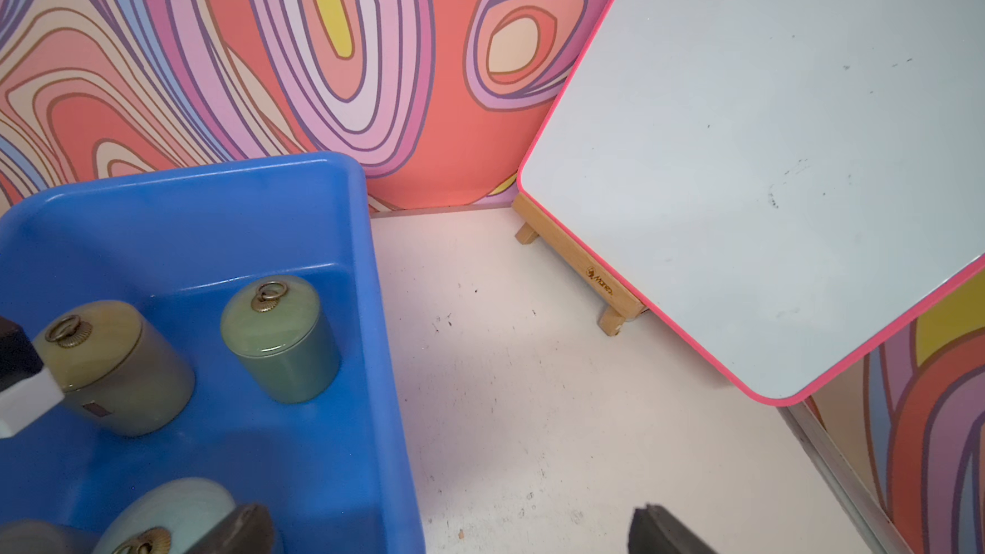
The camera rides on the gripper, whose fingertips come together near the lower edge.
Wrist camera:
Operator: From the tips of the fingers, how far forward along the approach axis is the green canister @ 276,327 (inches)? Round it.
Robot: 8 inches.
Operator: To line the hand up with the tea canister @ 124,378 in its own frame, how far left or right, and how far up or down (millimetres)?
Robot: Left by 267 millimetres, then down by 88 millimetres.
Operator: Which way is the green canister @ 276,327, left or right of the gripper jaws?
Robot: Left.
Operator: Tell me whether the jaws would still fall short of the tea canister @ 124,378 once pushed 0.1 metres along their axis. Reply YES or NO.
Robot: YES.
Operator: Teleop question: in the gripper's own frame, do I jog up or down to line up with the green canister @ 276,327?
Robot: Down.
